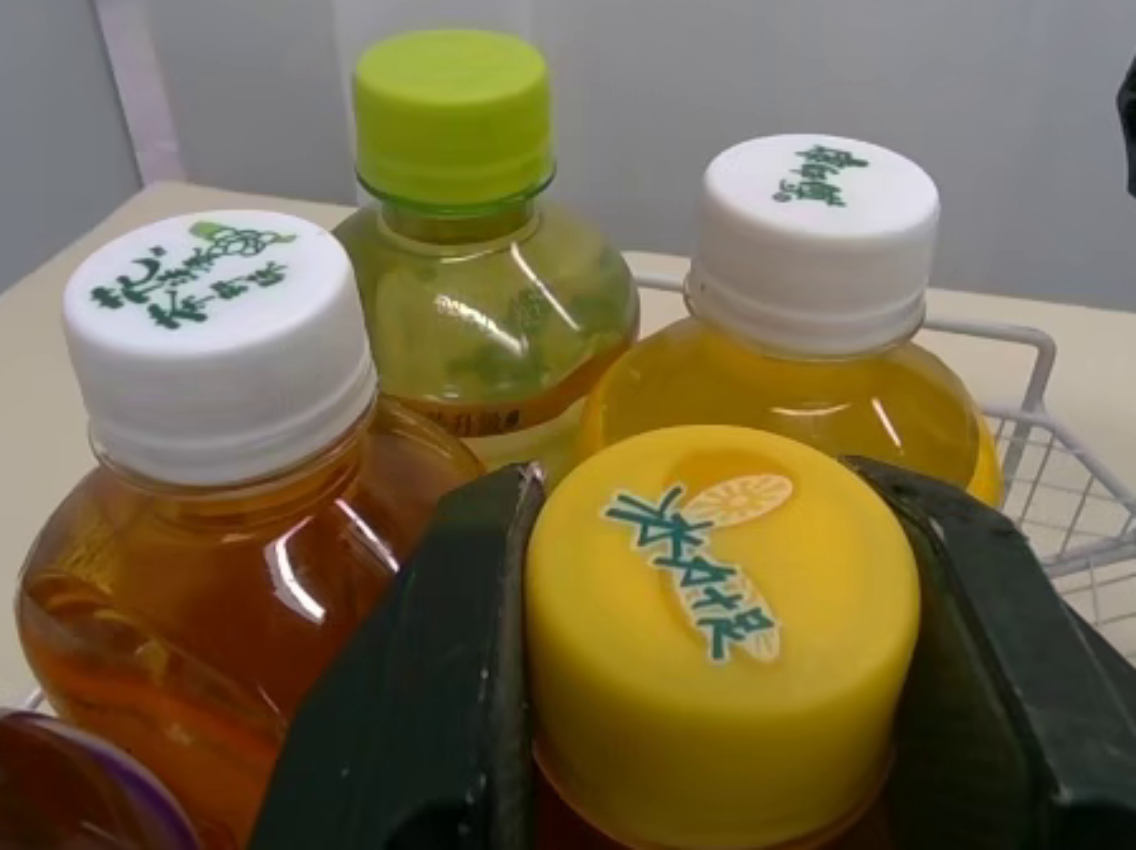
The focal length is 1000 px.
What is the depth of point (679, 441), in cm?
9.0
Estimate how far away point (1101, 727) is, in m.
0.061
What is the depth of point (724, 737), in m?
0.069
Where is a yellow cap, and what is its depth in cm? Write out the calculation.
Position in the image: (727, 585)
Edges: (527, 640), (914, 640)
Size in pixels = 914 - 527 = 387 px
Physical size ≈ 2.9 cm
Distance = focal length · physical size / size in pixels = 1000 · 2.9 / 387 = 7.5 cm
